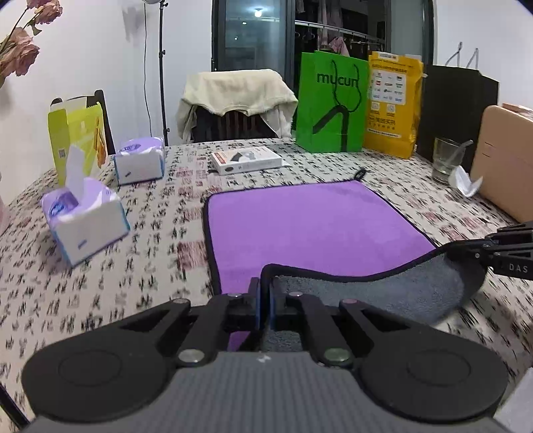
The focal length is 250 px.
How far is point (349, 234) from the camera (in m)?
0.303
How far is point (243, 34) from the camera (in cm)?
161.4
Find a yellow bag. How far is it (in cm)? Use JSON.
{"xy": [395, 91], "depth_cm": 55.9}
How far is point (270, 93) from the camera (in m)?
1.288
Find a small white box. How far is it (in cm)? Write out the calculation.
Position in the image: (250, 158)
Opposite edges: (214, 164), (279, 155)
Apparent size = √((279 - 214)² + (164 - 155)²) = 66 px
Actual size ≈ 13.7 cm
Distance from the camera = focal length × actual size / apparent size = 250 × 13.7 / 66 = 51.9 cm
